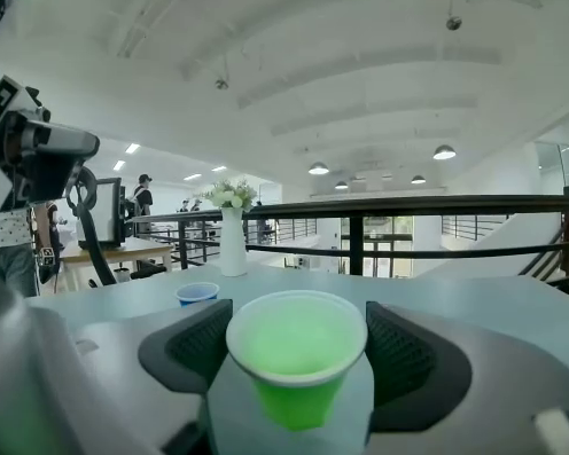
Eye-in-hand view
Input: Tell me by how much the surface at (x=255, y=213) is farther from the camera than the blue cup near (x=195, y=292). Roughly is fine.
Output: 0.7 m.
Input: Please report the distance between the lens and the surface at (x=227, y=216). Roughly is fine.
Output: Somewhere near 0.6 m.
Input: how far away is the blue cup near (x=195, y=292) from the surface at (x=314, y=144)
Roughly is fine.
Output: Estimated: 5.9 m.
